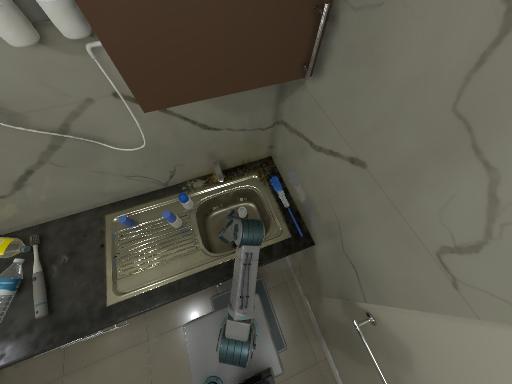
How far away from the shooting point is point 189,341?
0.78 meters

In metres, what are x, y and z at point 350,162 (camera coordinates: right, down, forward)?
(0.284, -0.089, 0.564)

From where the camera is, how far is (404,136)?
38.9cm

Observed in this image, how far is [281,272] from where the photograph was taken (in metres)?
1.74

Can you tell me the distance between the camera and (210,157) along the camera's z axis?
41.82 inches

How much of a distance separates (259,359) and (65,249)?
1091 millimetres

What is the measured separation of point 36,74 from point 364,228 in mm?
1046

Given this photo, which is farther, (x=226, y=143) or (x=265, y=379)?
(x=226, y=143)

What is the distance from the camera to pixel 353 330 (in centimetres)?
91.0

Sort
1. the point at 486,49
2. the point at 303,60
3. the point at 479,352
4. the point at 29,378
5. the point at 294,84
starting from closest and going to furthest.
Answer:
the point at 486,49, the point at 479,352, the point at 303,60, the point at 294,84, the point at 29,378

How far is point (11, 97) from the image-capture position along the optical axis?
0.54m

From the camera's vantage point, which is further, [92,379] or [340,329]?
[92,379]

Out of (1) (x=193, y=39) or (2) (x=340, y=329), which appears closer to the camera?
(1) (x=193, y=39)

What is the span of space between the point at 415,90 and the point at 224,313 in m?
0.97

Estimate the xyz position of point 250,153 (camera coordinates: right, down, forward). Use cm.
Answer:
(-3.4, -23.8, 116.2)

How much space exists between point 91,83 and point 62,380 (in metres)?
2.11

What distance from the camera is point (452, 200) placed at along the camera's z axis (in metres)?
0.34

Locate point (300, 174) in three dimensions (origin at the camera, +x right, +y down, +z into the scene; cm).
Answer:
(21.8, -8.6, 92.2)

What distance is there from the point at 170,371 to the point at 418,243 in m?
1.88

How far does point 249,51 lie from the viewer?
1.564 ft

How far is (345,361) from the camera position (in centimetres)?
114.5

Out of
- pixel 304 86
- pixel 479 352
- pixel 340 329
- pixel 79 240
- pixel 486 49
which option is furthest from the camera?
pixel 340 329

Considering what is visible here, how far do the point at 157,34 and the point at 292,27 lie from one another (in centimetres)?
31.4
